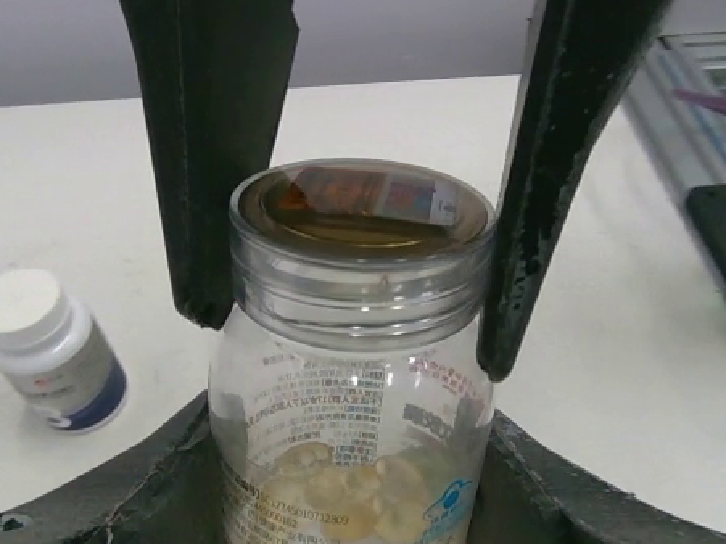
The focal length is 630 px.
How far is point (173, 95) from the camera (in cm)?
8.0
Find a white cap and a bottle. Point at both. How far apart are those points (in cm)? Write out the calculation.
White cap: at (24, 303), depth ≈ 28.7 cm
Bottle: at (50, 350), depth ≈ 29.4 cm
Difference across the image ≈ 2.3 cm
Depth difference = 29.4 − 28.7 = 0.7 cm
Distance = √(difference across the image² + depth difference²) = √(2.3² + 0.7²) = 2.4 cm
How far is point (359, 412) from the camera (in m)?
0.091
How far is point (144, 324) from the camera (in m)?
0.386
